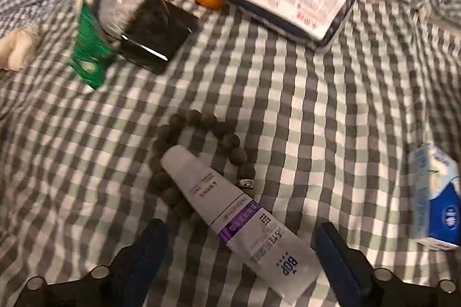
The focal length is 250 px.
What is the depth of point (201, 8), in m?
0.242
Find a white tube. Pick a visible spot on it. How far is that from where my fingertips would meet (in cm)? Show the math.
Where the fingertips would meet: pixel (244, 226), depth: about 12.9 cm
White tube: pixel (265, 244), depth: about 13.3 cm
Forward = object depth - fingertip depth = 13.3 - 12.9 = 0.4 cm
Right of the fingertips: about 1.2 cm
Down from the fingertips: about 1.2 cm
Straight-line distance = sqrt(forward^2 + right^2 + down^2) = sqrt(0.4^2 + 1.2^2 + 1.2^2) = 1.7 cm
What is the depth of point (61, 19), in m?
0.228
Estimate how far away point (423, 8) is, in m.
0.263
